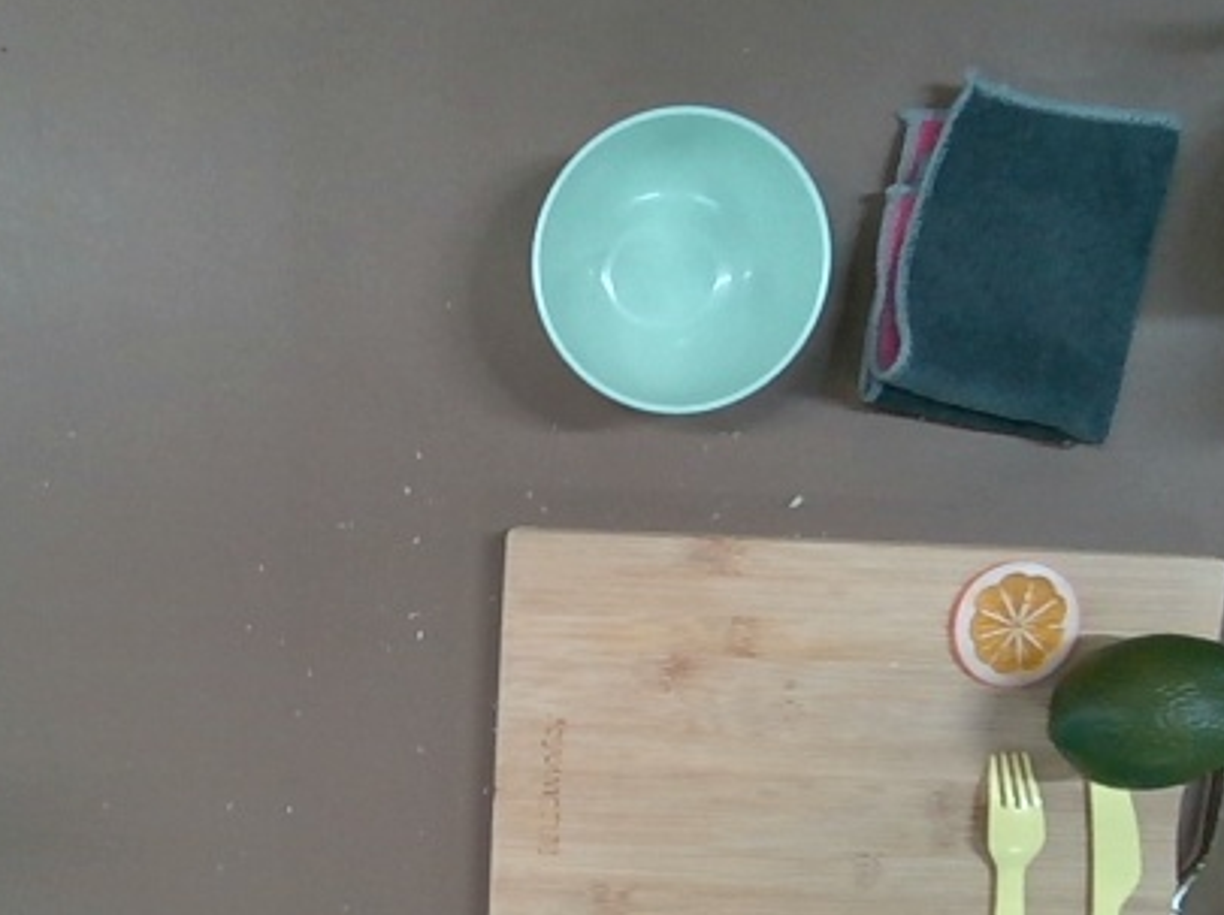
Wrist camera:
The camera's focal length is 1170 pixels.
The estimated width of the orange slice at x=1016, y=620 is 2.2 inches.
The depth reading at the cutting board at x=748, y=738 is 21.3 inches.
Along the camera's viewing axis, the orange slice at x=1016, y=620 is 20.6 inches out.
